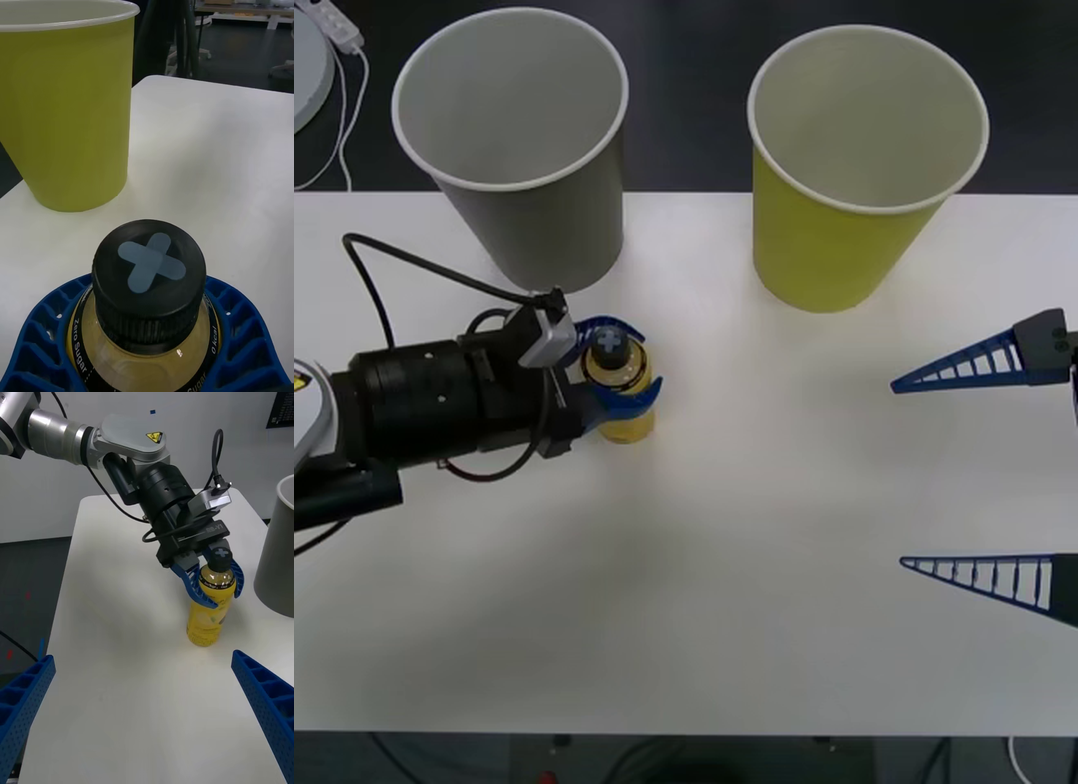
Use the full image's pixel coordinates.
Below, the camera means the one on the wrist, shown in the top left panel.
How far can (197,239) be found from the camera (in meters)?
0.317

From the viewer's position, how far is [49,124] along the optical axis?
9.48 inches

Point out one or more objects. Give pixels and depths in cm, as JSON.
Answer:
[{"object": "green bin", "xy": [67, 104], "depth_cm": 23.1}]

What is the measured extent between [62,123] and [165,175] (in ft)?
0.688

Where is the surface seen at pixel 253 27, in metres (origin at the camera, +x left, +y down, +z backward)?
(-2.137, -3.360, -4.726)

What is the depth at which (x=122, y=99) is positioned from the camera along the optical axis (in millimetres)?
277

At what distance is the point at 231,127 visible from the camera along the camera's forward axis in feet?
1.754

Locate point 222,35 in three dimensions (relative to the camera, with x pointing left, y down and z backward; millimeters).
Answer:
(-1384, -2944, -4347)

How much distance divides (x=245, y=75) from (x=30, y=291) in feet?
11.110

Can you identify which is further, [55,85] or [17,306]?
[17,306]

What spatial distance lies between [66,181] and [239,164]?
0.303 metres

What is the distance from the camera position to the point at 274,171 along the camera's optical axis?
0.422 metres

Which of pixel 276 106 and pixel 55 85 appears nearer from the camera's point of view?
pixel 55 85

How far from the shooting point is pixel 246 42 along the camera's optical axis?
13.172 feet

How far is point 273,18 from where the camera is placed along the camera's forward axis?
4.143 metres

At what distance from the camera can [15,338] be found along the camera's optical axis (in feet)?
0.762

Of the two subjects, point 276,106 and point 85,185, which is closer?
point 85,185

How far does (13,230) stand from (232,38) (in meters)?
5.089
